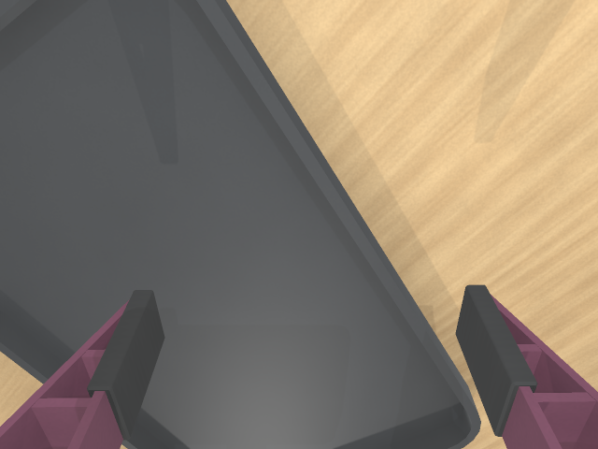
Question: What's the z-distance of the tray at pixel 204,229 from the camera? (Unit: cm)
Answer: 15

Question: What's the distance between the tray at pixel 204,229 and point 377,271? (Unit: cm)
Answer: 6

Question: Of point 421,304 and point 369,77, which lies nearer to the camera?
Answer: point 369,77

